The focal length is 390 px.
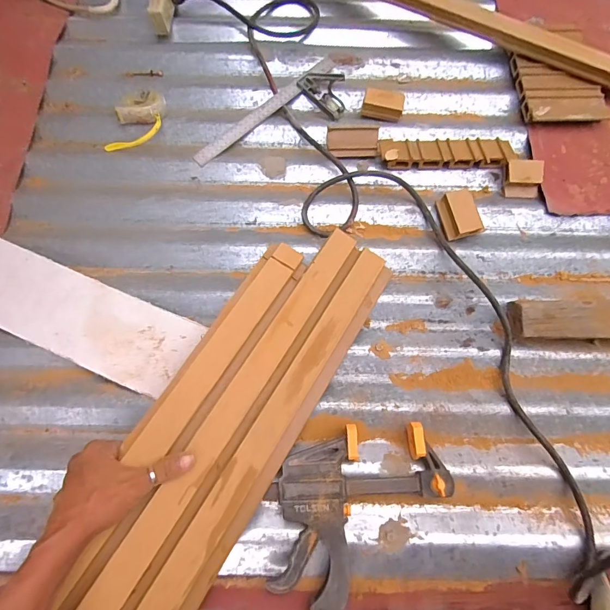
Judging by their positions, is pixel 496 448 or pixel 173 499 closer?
pixel 173 499

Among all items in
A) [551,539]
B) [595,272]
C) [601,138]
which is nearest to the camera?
[551,539]

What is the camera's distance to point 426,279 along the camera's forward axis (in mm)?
587

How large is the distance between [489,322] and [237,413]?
1.228ft

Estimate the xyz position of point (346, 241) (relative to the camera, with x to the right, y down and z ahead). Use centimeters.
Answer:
(5.9, -9.0, 55.3)

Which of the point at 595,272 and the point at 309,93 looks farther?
the point at 309,93

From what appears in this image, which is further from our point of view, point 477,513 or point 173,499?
point 477,513

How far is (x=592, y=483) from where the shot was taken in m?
0.48

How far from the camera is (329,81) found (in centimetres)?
68.0

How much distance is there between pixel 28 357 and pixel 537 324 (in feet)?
2.23

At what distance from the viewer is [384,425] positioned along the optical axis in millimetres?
513

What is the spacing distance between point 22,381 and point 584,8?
1.18 m

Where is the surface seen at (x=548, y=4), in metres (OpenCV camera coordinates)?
(0.486, -0.599, 0.781)

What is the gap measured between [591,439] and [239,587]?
1.558ft

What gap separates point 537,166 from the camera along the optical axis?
0.61 m

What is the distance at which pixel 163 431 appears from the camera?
44.0cm

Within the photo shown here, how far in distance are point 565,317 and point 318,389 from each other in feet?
1.12

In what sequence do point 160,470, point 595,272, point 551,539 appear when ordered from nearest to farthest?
point 160,470 < point 551,539 < point 595,272

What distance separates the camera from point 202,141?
2.119 feet

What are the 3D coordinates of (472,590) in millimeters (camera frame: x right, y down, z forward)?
(194, 332, 455)

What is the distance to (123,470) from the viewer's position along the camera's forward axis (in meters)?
0.40

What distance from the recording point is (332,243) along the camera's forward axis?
547 mm

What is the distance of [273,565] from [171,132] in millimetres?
652
